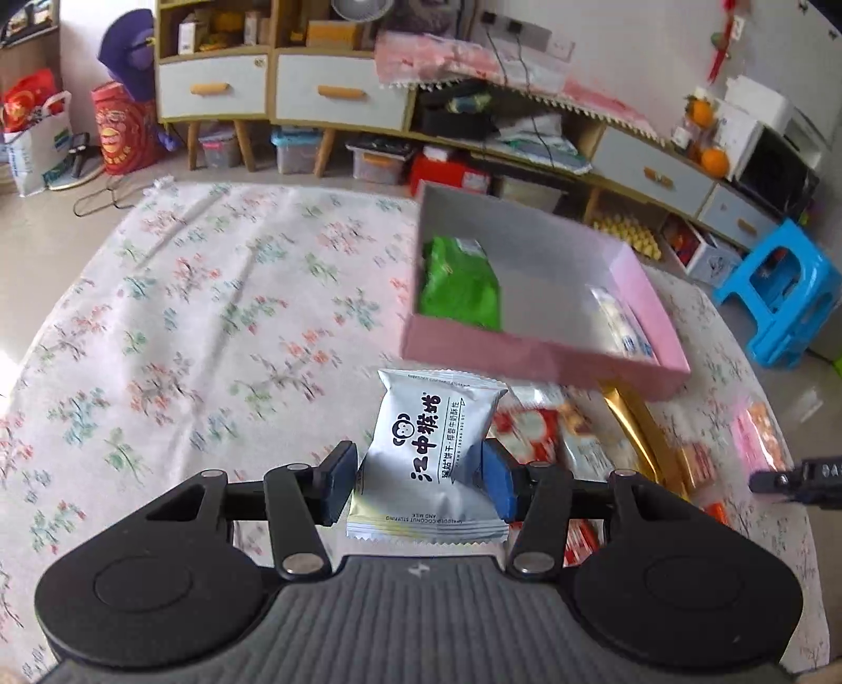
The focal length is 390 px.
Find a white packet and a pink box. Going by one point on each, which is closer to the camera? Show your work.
White packet: pixel (416, 490), depth ≈ 12.9 cm
Pink box: pixel (548, 262), depth ≈ 39.9 cm
Comparison: 12.9 < 39.9
Closer: white packet
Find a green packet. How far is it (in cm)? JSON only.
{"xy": [460, 288], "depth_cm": 25.2}
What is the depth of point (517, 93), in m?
0.896
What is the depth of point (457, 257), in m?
0.275
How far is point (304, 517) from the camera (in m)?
0.075
